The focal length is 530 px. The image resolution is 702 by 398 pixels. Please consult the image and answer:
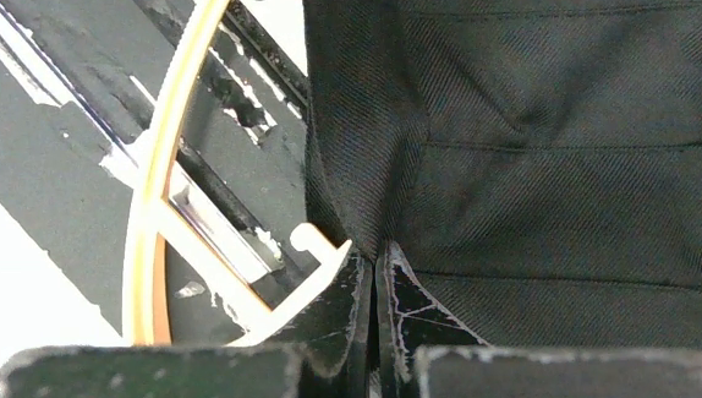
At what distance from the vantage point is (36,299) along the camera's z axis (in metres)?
0.22

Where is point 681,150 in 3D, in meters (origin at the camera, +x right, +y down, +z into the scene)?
(0.110, -0.016, 0.168)

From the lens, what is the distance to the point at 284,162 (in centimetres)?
19.4

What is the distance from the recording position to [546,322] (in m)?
0.18

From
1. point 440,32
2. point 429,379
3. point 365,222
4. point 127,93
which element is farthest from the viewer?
point 127,93

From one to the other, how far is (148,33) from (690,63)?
18.6cm

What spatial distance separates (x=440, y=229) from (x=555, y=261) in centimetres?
4.1

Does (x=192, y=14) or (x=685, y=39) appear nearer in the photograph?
(x=685, y=39)

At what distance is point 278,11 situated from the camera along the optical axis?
187 mm

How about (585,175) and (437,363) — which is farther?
(585,175)

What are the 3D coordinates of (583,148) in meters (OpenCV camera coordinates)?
(0.079, -0.017, 0.175)

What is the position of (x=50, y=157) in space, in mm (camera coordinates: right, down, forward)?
(-113, -16, 206)

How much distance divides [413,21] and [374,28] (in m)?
0.01

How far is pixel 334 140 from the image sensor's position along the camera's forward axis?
0.511ft

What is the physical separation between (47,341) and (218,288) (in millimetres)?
79

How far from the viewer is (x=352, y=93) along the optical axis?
160 millimetres

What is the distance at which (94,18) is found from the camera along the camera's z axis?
0.644ft

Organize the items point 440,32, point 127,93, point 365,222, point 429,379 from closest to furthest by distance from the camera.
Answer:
point 429,379, point 365,222, point 440,32, point 127,93

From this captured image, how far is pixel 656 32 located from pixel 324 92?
0.11 meters

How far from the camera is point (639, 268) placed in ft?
0.58

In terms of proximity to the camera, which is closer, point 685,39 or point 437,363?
point 437,363

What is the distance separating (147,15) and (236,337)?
12.3cm

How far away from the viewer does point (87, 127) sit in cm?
20.2
